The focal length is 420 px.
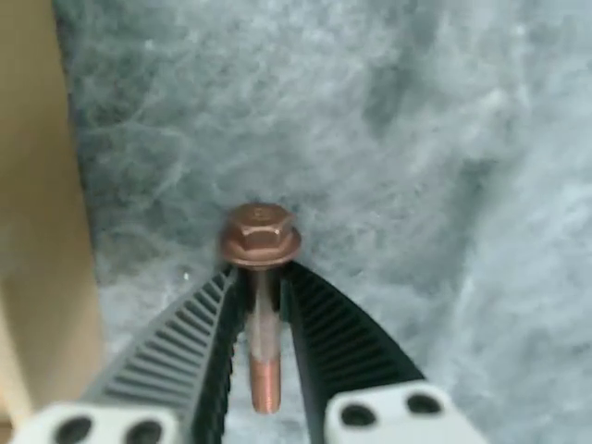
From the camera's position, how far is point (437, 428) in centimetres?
7.0

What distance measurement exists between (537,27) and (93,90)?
0.318 feet

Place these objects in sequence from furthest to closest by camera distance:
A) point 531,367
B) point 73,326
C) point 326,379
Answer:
point 531,367
point 73,326
point 326,379

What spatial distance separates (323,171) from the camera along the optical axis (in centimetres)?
10.2

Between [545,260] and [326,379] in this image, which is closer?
[326,379]

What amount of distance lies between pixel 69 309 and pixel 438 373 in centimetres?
11.0

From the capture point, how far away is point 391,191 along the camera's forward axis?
0.345ft

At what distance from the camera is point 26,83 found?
0.08m

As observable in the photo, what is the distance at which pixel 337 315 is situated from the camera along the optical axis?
100 millimetres

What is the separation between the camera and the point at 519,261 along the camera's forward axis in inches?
4.56

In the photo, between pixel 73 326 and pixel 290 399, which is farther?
pixel 290 399

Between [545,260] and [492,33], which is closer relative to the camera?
[492,33]

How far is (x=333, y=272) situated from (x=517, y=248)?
0.165ft

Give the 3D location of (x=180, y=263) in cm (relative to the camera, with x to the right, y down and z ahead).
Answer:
(-3.1, 0.9, 11.3)

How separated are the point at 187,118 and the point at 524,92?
0.252 feet

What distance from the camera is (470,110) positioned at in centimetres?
9.7

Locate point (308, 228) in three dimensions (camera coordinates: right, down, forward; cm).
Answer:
(0.4, 0.0, 10.9)

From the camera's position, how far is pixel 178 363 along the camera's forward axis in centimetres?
8.7

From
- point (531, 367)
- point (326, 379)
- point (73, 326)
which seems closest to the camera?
point (326, 379)

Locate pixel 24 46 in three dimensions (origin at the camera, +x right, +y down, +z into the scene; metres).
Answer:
(-0.053, -0.035, 0.081)

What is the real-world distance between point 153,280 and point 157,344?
0.03 meters

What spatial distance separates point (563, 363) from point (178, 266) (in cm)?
12.4

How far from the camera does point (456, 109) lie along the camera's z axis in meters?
0.10
